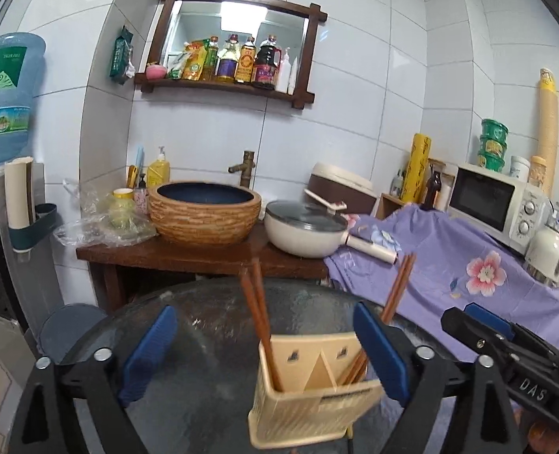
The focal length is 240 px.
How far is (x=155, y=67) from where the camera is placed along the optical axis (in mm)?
701

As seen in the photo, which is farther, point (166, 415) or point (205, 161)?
point (205, 161)

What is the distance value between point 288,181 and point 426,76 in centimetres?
110.1

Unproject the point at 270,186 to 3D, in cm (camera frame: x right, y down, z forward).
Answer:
(-4.1, -18.4, 109.2)

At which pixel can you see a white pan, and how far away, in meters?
(305, 232), 0.700 meters

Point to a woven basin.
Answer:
(205,216)

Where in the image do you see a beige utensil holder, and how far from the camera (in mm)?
[313,393], 163 mm

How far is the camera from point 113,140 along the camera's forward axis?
28.23 inches

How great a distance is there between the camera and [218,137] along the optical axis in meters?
0.962

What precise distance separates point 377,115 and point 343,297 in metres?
0.956

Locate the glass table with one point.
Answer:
[187, 413]

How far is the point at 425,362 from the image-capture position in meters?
0.064

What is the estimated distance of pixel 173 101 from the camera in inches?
33.82

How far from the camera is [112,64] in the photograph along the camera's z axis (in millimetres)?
507

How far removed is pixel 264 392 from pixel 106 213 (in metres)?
0.692

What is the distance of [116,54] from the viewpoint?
1.625 ft

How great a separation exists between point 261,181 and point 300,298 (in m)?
0.649

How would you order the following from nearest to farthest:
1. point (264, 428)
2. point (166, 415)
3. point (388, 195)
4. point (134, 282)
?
point (264, 428), point (166, 415), point (134, 282), point (388, 195)

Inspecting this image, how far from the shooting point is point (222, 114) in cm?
93.1

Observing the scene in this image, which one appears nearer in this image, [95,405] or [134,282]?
[95,405]

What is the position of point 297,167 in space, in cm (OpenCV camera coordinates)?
(8.6, -27.5, 109.1)
